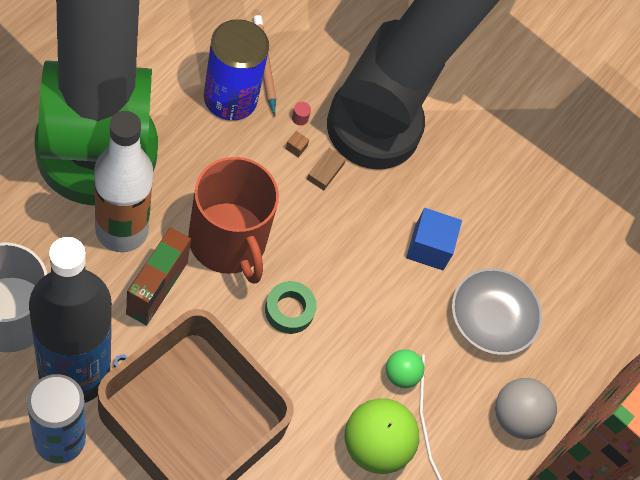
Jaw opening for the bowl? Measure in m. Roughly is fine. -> About 0.1 meters
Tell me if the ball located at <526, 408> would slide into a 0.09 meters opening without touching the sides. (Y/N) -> Y
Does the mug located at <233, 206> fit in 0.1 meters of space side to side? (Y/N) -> Y
